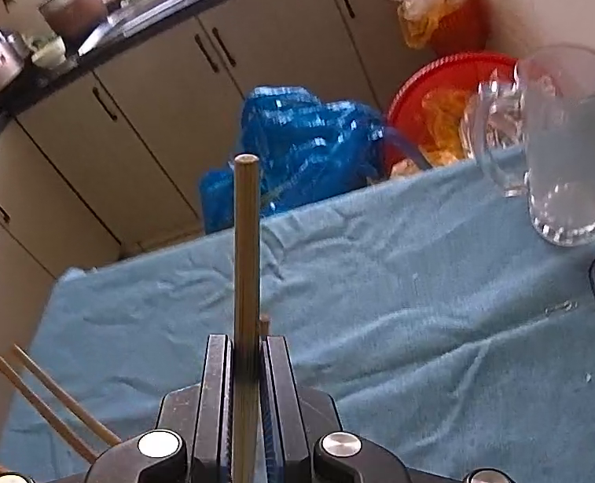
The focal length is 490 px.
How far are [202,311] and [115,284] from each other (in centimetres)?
15.2

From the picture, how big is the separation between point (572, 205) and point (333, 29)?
106.0 cm

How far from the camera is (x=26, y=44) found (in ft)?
5.193

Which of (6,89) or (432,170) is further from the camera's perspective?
(6,89)

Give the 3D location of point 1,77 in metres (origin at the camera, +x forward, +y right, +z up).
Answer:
(1.293, -0.951, 0.537)

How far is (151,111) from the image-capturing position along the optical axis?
1405 mm

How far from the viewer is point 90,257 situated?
161.8 centimetres

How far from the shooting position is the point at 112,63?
1.280 meters

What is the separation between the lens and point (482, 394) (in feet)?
1.067

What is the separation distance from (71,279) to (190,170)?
3.303 ft

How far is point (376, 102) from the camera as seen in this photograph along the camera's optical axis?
1.414m

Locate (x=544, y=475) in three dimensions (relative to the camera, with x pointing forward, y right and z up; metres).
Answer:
(0.267, 0.170, -0.156)

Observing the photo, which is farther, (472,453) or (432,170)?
(432,170)

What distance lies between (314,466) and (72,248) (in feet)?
5.403

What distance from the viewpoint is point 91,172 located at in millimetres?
1559

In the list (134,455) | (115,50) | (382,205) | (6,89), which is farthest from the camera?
(6,89)

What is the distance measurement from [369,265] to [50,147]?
140.8cm

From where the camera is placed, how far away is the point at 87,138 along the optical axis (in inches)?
57.46

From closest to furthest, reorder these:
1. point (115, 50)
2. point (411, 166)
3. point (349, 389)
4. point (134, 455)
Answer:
1. point (134, 455)
2. point (349, 389)
3. point (411, 166)
4. point (115, 50)

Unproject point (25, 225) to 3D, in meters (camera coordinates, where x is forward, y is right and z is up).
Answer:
(1.331, -0.840, 0.044)

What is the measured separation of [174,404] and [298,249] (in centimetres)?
40.0

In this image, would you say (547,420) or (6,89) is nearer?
(547,420)

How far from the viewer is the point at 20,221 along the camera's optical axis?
131.2 cm
